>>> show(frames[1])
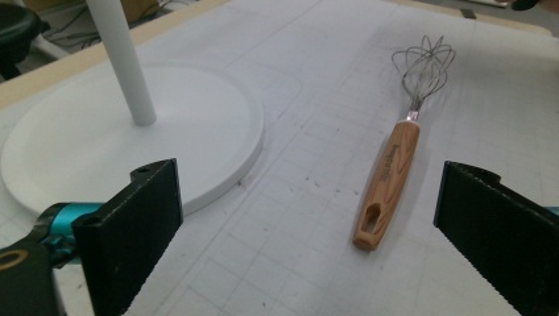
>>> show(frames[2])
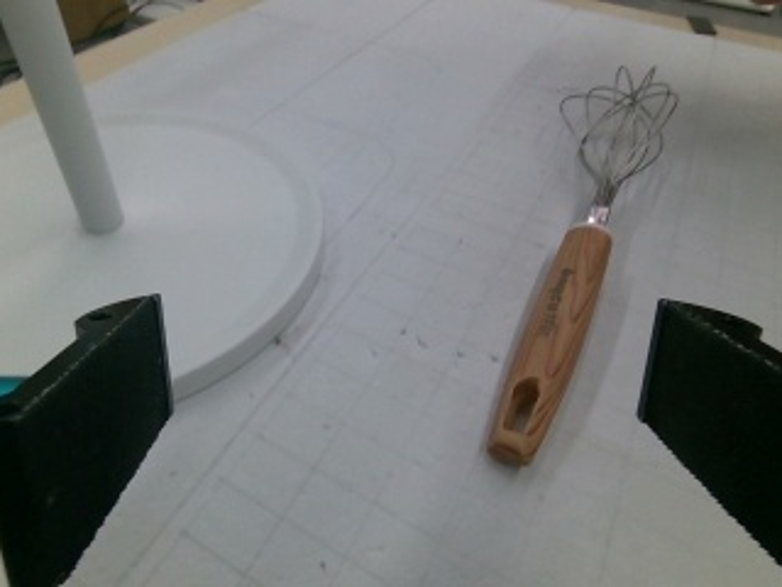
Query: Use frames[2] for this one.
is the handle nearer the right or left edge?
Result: Right
